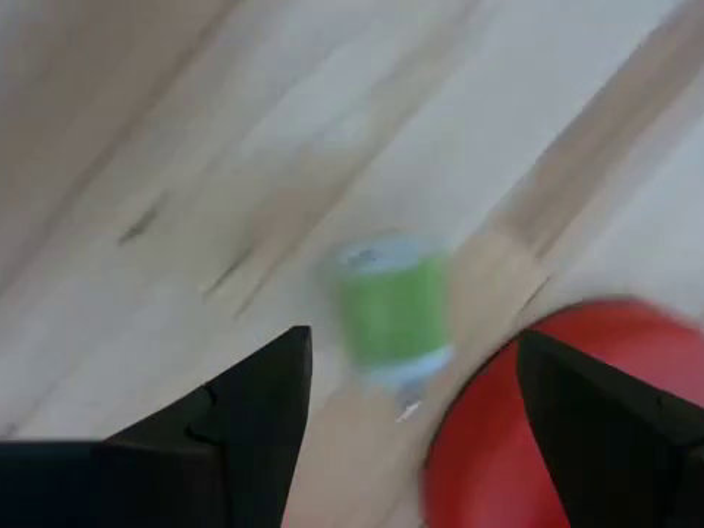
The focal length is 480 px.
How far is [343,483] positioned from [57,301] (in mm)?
114

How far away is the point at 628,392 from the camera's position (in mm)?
71

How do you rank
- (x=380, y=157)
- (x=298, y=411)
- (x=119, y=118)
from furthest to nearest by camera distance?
(x=380, y=157) > (x=119, y=118) > (x=298, y=411)

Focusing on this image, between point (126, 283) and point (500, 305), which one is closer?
point (126, 283)

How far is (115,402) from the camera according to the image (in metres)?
0.142

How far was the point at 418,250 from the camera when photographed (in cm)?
15.6

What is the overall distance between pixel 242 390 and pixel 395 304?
0.227 feet

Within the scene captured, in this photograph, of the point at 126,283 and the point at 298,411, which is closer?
the point at 298,411

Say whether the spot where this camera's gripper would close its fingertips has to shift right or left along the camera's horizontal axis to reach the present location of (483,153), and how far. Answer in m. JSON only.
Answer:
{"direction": "right", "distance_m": 0.028}

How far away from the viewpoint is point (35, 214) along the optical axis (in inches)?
4.77

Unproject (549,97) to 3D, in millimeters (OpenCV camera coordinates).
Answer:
(65, -55, 154)

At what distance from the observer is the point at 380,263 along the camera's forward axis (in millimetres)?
138

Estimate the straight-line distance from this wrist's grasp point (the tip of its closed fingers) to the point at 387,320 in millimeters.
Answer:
29

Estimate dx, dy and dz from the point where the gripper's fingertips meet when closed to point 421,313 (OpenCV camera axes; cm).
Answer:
(0.6, -0.5, 3.0)

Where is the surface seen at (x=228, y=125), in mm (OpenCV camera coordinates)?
(-33, -37, 128)

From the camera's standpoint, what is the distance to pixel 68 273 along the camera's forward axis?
0.127m

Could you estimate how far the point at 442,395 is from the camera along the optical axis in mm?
178

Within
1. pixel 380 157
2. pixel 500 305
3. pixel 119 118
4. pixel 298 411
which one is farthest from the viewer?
pixel 500 305

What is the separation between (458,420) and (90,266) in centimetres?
13.3

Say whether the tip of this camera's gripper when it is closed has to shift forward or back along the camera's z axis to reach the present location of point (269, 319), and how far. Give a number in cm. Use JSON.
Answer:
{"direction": "forward", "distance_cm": 4.0}

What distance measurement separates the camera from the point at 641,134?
169 millimetres

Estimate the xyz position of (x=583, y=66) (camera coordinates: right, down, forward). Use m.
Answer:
(0.076, -0.065, 0.154)

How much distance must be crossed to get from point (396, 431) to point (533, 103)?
0.409ft

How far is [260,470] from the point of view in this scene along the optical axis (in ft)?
0.238

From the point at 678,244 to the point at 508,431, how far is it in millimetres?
109

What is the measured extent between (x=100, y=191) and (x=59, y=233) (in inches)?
0.59
